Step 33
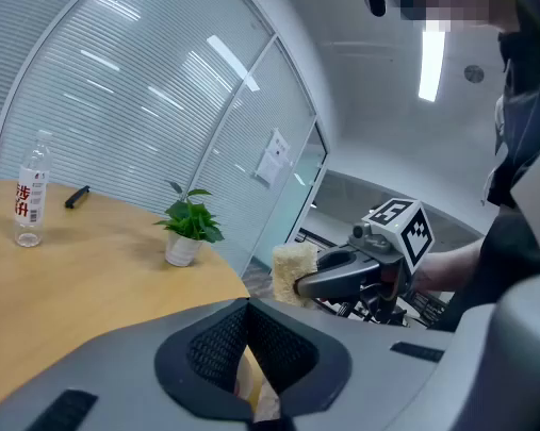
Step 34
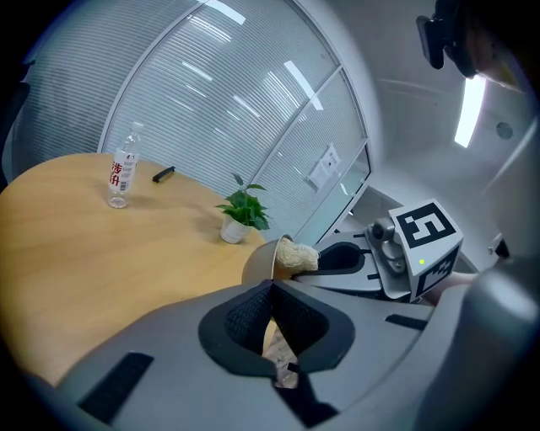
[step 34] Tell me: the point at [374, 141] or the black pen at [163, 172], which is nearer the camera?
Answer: the black pen at [163, 172]
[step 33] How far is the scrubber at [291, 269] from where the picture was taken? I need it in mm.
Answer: roughly 189 millimetres
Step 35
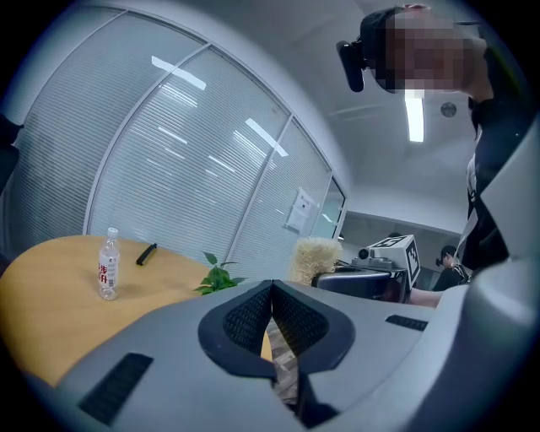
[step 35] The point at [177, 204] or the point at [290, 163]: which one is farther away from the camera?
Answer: the point at [290, 163]
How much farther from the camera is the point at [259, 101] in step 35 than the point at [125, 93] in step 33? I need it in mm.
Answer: 485 millimetres
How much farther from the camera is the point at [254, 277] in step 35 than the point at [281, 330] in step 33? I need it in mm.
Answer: 1157 millimetres
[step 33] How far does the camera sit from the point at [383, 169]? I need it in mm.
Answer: roughly 2026 millimetres
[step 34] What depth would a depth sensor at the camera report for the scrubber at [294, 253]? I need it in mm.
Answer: roughly 132 millimetres
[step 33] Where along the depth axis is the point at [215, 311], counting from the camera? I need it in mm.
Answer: roughly 83 millimetres
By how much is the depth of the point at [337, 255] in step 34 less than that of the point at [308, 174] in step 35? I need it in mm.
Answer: 1265 millimetres
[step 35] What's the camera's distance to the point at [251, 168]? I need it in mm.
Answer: roughly 1053 millimetres
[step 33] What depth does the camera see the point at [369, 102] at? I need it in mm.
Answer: roughly 1993 millimetres
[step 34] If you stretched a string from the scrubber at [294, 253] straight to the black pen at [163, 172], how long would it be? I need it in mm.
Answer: roughly 728 millimetres
